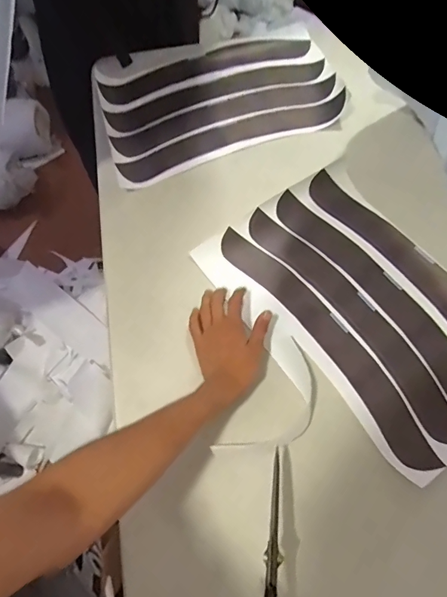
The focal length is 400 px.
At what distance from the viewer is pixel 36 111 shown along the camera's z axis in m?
1.62

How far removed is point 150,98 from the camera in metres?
0.78

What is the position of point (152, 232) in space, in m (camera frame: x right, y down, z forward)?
(-0.138, -0.128, 0.791)

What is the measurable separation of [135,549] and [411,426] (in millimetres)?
389

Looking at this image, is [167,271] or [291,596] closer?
[291,596]

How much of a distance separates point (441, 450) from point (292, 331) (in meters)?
0.24

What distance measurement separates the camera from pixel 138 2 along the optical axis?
2.493 ft

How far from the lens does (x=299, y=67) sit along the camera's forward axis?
0.78m

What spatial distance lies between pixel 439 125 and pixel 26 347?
1276 millimetres

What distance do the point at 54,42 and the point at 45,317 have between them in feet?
2.77

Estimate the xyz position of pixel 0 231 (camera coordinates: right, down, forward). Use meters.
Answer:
(-0.827, -0.250, 1.504)

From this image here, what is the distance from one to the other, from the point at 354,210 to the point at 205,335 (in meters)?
0.31

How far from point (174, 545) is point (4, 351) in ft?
3.43

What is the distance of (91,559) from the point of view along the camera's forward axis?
2.139 ft

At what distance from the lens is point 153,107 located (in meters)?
0.77

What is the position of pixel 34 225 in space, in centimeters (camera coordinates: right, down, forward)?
(-71.5, -27.5, 153.1)

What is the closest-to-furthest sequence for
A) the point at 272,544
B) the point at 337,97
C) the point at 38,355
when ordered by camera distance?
the point at 272,544, the point at 337,97, the point at 38,355

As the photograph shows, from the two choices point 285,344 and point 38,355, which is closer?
point 285,344

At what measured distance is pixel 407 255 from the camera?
2.059ft

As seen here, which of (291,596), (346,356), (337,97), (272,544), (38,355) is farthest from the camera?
(38,355)

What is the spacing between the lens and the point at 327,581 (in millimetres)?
606

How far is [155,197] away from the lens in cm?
73.5

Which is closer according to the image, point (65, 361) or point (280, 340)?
point (280, 340)
